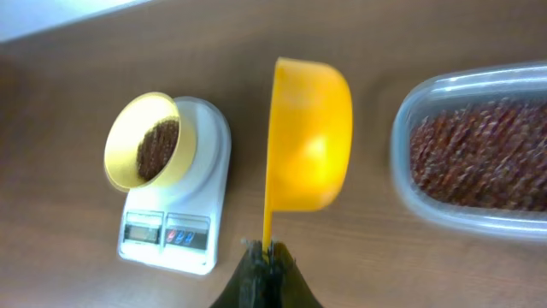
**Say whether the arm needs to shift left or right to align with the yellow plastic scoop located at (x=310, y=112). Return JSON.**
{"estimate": "right"}

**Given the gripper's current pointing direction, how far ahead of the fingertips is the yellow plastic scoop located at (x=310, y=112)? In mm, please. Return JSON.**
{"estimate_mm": 36}

